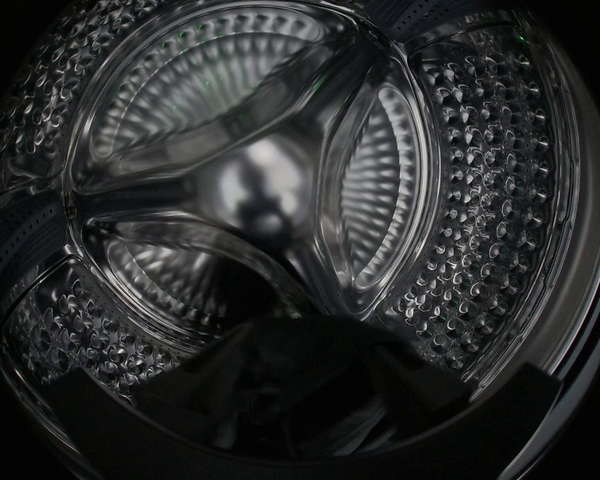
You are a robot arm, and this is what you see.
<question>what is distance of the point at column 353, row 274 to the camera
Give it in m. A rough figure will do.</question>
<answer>0.22 meters</answer>
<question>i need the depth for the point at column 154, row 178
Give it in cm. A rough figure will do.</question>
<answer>11 centimeters</answer>
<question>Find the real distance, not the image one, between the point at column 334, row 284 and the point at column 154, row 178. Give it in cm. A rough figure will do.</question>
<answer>23 centimeters</answer>
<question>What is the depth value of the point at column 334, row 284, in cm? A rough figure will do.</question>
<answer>21 centimeters</answer>
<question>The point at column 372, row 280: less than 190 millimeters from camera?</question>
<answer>no</answer>
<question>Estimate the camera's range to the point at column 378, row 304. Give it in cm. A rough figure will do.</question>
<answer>25 centimeters</answer>
